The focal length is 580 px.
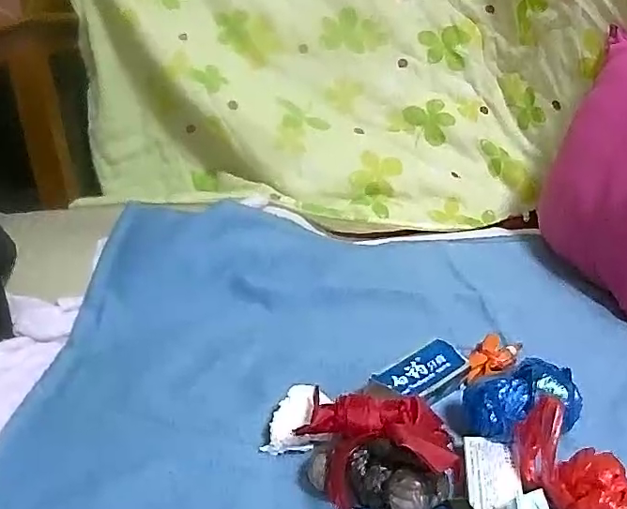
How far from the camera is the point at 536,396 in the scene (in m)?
0.426

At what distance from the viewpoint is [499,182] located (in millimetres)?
1026

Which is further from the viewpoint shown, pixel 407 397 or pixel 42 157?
pixel 42 157

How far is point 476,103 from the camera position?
1.066 m

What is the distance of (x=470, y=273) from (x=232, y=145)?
19.63 inches

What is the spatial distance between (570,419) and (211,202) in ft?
2.118

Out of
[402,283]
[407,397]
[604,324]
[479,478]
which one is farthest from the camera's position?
[402,283]

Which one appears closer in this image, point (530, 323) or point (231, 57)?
point (530, 323)

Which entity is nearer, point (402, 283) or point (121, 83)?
point (402, 283)

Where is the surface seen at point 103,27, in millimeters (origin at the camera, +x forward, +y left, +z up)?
(1050, 397, 475)

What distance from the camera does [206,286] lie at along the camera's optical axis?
2.440 feet

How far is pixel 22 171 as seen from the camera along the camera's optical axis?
1.010 m

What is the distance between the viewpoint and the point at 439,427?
0.444 m

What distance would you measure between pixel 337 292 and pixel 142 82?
64.0 centimetres

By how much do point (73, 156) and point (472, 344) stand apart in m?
0.852

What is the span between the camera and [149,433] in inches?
19.57

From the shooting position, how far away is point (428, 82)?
107.5cm

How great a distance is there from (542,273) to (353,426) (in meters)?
0.459

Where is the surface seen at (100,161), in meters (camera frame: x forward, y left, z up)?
(1.161, 0.444, 0.207)

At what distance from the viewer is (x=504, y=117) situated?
105.8cm

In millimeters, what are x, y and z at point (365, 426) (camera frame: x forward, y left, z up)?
(428, -43, -129)

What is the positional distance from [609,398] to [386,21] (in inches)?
32.38

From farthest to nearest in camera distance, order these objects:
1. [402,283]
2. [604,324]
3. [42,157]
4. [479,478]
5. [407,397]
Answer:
1. [42,157]
2. [402,283]
3. [604,324]
4. [407,397]
5. [479,478]
